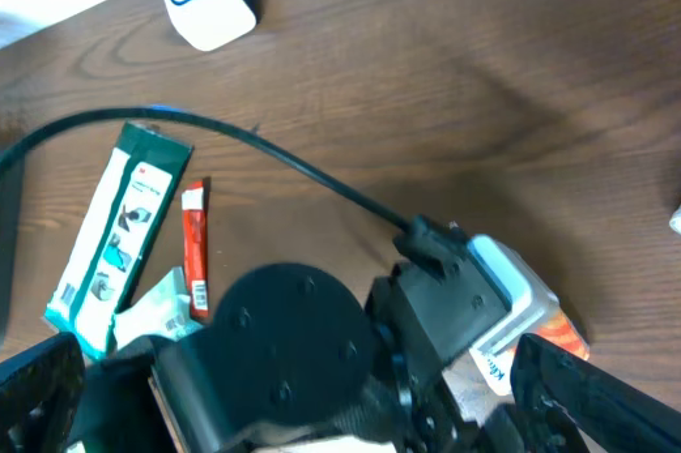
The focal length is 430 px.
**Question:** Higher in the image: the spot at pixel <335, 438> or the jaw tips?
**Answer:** the jaw tips

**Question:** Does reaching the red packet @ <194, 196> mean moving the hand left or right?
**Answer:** left

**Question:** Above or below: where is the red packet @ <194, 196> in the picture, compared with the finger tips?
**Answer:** above

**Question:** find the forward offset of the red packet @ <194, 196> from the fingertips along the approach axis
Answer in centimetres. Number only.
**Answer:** 38.7

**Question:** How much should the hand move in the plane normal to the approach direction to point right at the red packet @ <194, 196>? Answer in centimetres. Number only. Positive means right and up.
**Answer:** (-11.8, -11.4)

